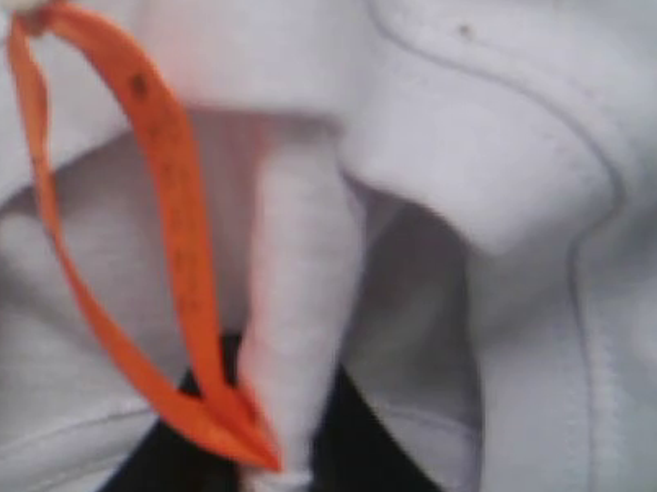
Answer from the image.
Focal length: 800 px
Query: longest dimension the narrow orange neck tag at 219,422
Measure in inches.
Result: ~2.2 inches
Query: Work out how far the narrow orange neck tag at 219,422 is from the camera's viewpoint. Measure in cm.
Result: ~8.9 centimeters
